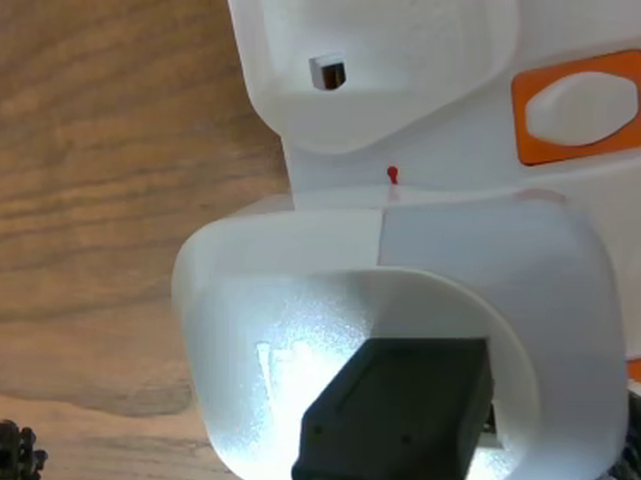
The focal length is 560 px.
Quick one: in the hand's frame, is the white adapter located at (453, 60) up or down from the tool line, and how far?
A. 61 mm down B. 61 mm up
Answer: B. 61 mm up
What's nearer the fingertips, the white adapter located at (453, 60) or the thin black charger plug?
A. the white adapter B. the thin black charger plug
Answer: B. the thin black charger plug
